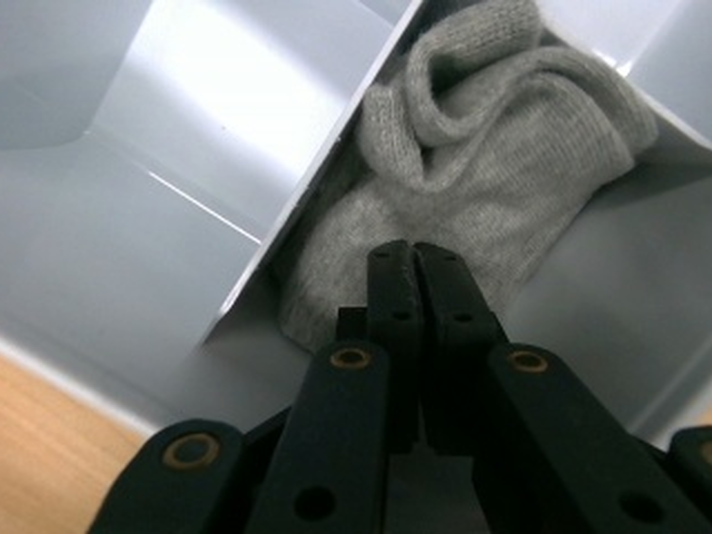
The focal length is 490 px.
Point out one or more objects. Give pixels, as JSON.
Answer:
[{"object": "grey knitted sock", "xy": [479, 167]}]

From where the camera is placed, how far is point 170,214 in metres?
0.12

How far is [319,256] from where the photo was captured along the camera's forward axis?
10.1cm

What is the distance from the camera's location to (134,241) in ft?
0.35

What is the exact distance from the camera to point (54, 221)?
0.311 feet

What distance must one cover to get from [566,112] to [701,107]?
0.04m

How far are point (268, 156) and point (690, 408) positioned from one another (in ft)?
0.36

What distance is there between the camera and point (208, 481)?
5.0 cm

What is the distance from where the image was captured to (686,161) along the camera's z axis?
8.7cm

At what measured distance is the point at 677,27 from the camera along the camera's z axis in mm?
119

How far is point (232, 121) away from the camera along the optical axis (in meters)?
0.13

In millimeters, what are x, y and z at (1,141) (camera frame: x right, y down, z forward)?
(-76, -27, 105)

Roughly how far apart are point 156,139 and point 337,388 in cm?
10.1

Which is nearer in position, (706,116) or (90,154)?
(706,116)

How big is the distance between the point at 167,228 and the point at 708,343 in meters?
0.11

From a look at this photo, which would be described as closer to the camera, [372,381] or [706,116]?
[372,381]

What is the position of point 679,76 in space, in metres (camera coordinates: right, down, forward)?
(0.075, -0.044, 0.108)

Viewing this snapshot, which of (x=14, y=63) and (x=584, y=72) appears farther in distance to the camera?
(x=14, y=63)
